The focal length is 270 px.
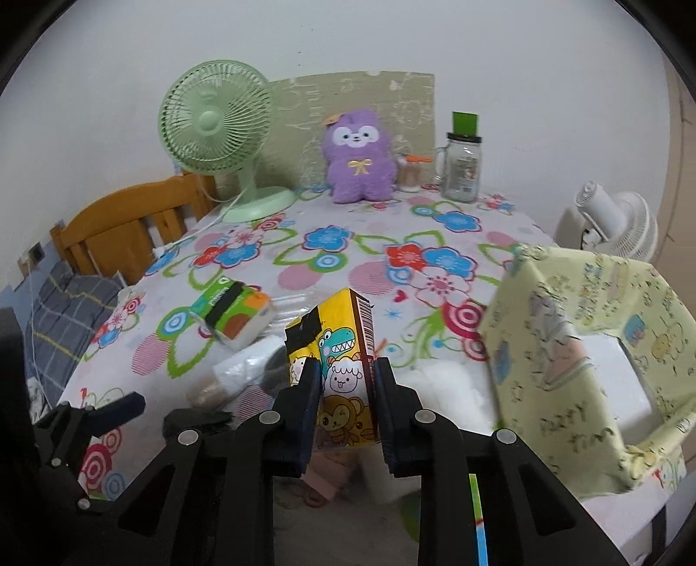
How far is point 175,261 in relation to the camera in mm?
383

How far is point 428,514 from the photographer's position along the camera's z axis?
0.044 m

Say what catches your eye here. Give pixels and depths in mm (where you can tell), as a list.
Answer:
- flowered table (331, 270): 317 mm
- yellow cartoon tissue pack (339, 331): 121 mm
- pale green patterned box (579, 348)

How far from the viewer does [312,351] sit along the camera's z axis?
13.0 centimetres

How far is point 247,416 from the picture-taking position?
0.584 ft

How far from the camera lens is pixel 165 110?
294 mm

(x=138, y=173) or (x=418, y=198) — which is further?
(x=138, y=173)

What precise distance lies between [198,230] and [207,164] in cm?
14.8

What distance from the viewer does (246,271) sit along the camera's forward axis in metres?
0.334

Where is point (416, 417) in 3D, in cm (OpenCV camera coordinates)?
(2.2, 3.7, 7.5)

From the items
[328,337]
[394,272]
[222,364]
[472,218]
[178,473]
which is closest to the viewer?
[178,473]

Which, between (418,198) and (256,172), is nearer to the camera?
(418,198)

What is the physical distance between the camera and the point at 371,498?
0.421 ft

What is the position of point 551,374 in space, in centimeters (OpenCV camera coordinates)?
(10.1, 3.7, 9.9)

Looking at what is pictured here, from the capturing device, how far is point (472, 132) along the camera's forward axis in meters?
0.392

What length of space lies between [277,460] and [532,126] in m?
0.795

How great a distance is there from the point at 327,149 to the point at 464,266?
0.368m

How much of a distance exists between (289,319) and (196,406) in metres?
0.120
